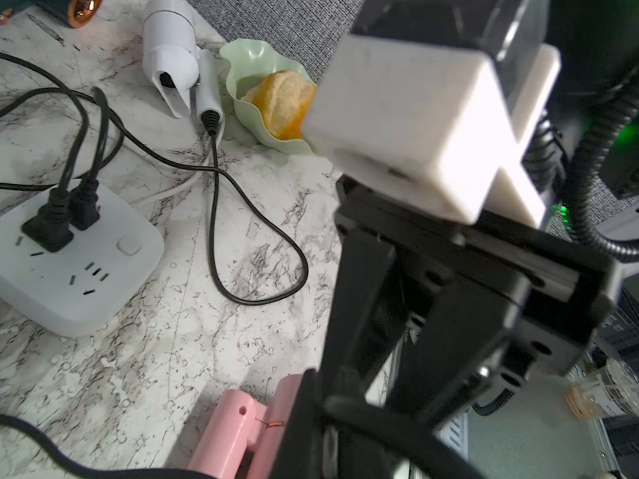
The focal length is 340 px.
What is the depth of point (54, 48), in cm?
37.6
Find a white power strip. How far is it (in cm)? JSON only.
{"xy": [68, 288], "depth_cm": 23.5}
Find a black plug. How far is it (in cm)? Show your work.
Location: (48, 228)
Opposite edges: (38, 243), (68, 206)
Apparent size = √((68 − 38)² + (243 − 206)²) = 48 px
Real size ≈ 3.4 cm
Distance from the camera = focal length × real size ÷ apparent size = 340 × 3.4 ÷ 48 = 24.1 cm
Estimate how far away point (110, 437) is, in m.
0.23
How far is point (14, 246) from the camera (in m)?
0.23
